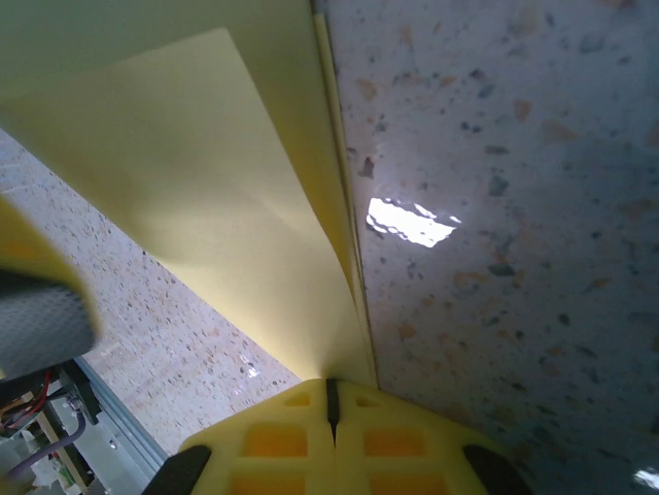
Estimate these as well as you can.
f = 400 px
Q1. Ranking the spot at pixel (x=370, y=360) and the spot at pixel (x=163, y=410) by distance from the camera, which comes out farther?
A1. spot at pixel (x=163, y=410)

Q2. What's the depth of the spot at pixel (x=396, y=282) in this frame? (in cm) Number only.
A2. 6.8

Q3. Out of the spot at pixel (x=41, y=187) and the spot at pixel (x=372, y=405), which one is the farther away?
A3. spot at pixel (x=41, y=187)

Q4. Checking: how far is the spot at pixel (x=62, y=342) from my camera right now? (in cm) Number only.
A4. 7.3

Q5. Length of the straight line joining the spot at pixel (x=163, y=410) and the spot at pixel (x=41, y=187)? (in cm) Number only.
A5. 12.8

Q6. Say the depth of the spot at pixel (x=270, y=147). (in cm) Number only.
A6. 7.2

Q7. Q: distance between the spot at pixel (x=270, y=147) and the spot at pixel (x=370, y=360)? (in cm) Number only.
A7. 4.5

